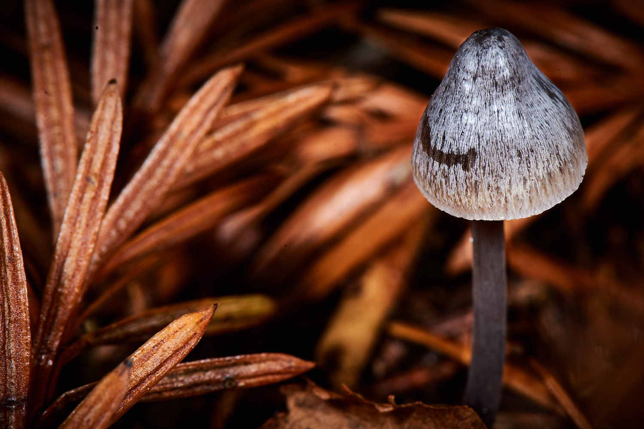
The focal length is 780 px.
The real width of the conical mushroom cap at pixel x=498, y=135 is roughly 1 cm.
